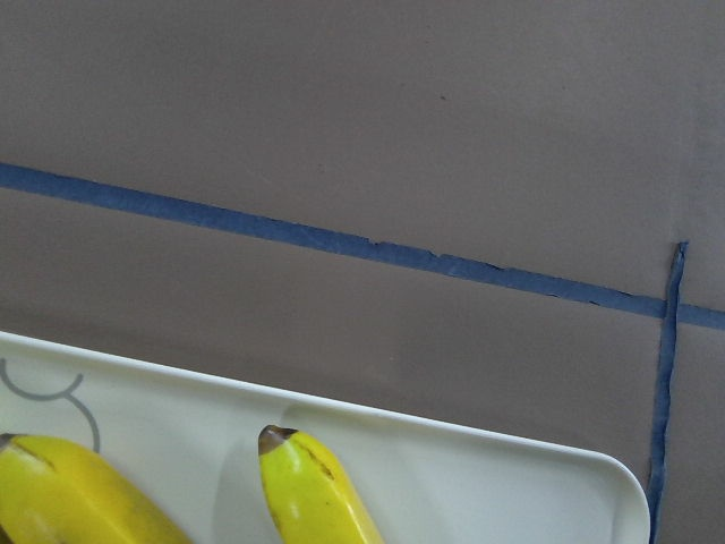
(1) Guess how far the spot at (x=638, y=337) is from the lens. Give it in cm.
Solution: 27.3 cm
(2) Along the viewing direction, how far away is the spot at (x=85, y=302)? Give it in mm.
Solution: 217 mm
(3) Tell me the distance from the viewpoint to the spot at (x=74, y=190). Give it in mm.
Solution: 220 mm
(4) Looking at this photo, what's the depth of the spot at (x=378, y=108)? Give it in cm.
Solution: 25.3 cm
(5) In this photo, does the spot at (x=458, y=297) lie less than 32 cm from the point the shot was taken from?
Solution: yes
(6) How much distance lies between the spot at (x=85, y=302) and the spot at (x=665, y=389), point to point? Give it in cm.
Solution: 28.2 cm
